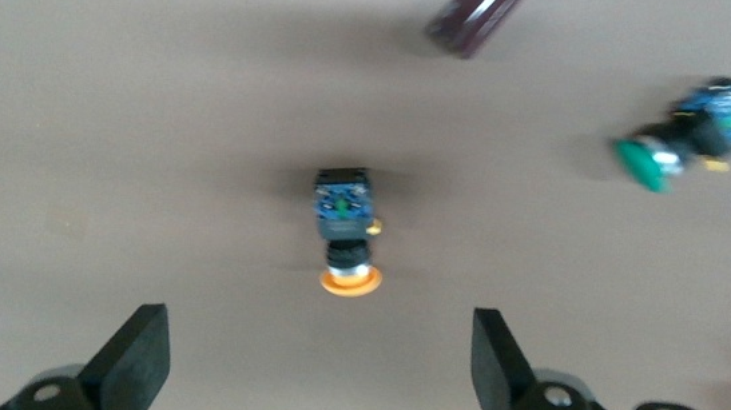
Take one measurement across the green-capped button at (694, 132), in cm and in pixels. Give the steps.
Real size ≈ 4.6 cm
Edge pixels: (675, 102), (718, 168)
Size in the image = √((718 - 675)² + (168 - 102)²) = 79 px
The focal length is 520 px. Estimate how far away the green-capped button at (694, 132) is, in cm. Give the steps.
Distance from the camera = focal length × real size / size in the image = 520 × 4.6 / 79 = 30.3 cm
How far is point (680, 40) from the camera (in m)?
0.312
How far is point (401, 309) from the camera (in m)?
0.376
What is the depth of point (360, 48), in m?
0.324
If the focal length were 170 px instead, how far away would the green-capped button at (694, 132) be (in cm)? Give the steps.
Distance from the camera = focal length × real size / size in the image = 170 × 4.6 / 79 = 9.9 cm
